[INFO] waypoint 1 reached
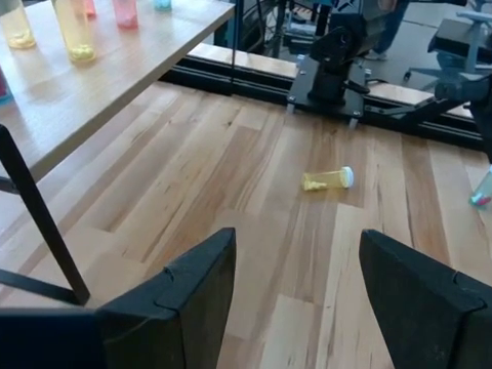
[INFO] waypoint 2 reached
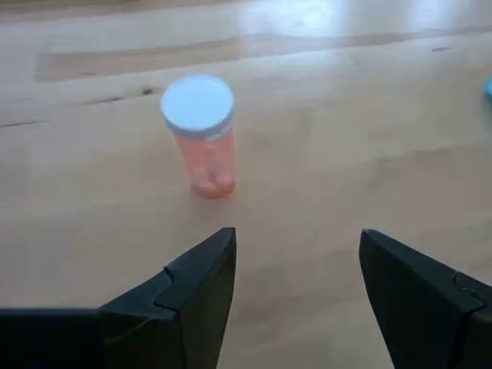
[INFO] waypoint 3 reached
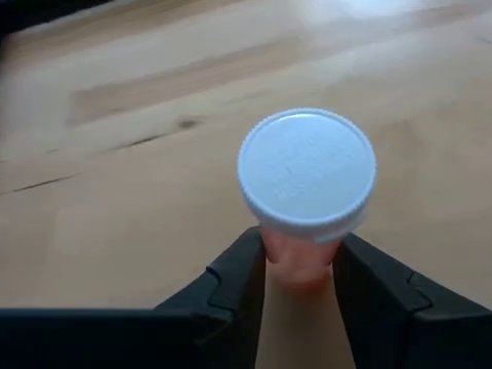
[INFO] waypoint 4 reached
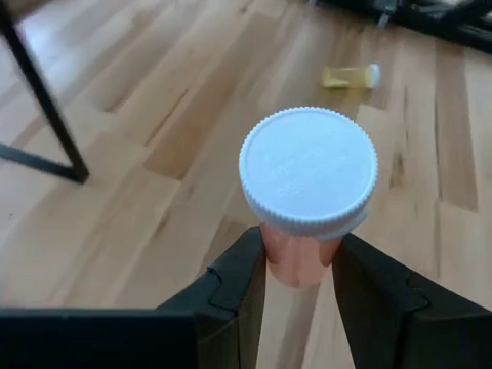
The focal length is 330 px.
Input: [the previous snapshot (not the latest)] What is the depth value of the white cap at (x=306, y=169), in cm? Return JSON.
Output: {"answer_cm": 6.6}
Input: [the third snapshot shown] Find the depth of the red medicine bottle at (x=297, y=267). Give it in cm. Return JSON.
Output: {"answer_cm": 9.1}
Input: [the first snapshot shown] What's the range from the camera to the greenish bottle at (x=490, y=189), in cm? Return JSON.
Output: {"answer_cm": 38.4}
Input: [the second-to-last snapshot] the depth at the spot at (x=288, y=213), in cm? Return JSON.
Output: {"answer_cm": 6.3}
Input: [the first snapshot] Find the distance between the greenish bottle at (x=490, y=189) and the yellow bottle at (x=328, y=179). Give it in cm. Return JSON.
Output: {"answer_cm": 20.0}
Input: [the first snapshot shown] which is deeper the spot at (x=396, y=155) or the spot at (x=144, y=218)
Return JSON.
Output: {"answer": "spot at (x=396, y=155)"}
